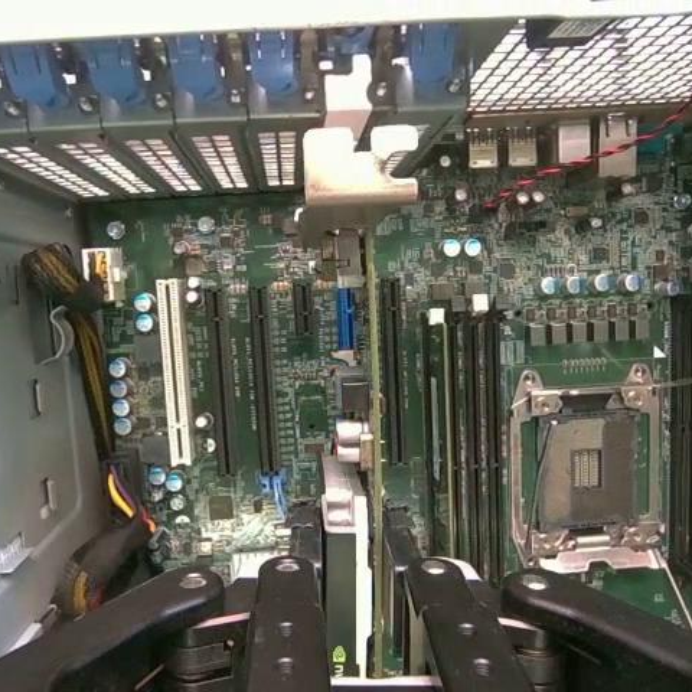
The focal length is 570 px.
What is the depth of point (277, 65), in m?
0.143
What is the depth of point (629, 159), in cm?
24.0
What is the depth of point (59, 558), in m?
0.222
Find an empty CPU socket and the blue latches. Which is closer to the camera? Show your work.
Empty CPU socket: pixel (581, 469), depth ≈ 28.0 cm
Blue latches: pixel (114, 81), depth ≈ 14.3 cm
Comparison: 14.3 < 28.0
Closer: blue latches
